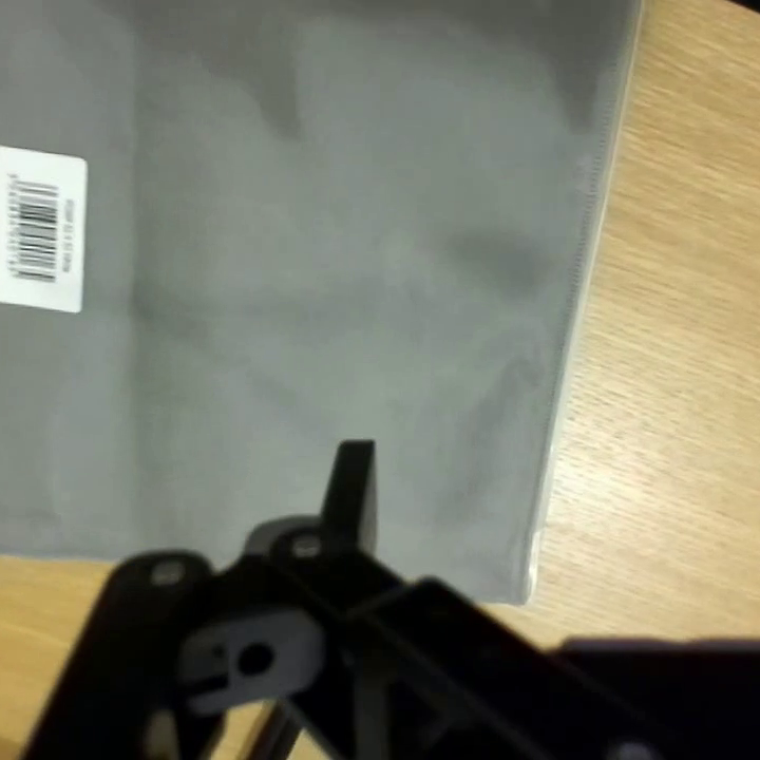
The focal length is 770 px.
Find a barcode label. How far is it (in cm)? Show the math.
Position in the image: (38, 181)
Edges: (39, 152), (39, 307)
Span in the image = 307 - 152 = 155 px
Real span ~ 5.6 cm
Depth = focal length * real span / span in the image = 770 * 5.6 / 155 = 27.8 cm
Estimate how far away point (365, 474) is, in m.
0.14
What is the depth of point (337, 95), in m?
0.27
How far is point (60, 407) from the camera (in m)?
0.30
